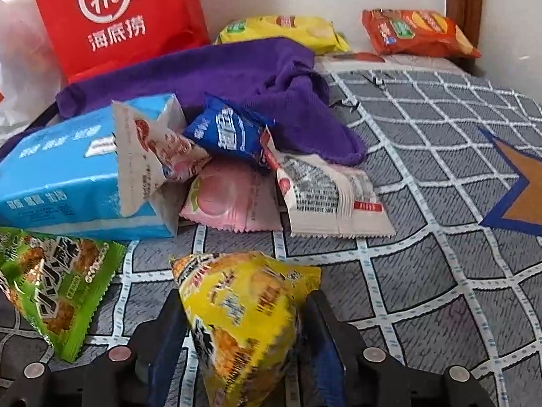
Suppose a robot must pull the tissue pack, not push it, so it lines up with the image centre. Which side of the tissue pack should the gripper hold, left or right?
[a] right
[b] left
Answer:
a
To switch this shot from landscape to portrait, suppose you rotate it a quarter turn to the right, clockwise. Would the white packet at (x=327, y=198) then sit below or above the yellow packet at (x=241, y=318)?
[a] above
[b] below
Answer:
b
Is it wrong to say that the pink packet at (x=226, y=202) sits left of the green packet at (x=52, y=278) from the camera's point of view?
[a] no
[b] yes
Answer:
b
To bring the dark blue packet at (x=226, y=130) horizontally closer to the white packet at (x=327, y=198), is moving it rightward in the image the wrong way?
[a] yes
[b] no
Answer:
b
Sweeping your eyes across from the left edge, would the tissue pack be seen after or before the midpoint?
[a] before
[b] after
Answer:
a
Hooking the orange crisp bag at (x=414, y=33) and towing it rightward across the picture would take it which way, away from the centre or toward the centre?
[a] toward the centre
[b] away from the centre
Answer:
b
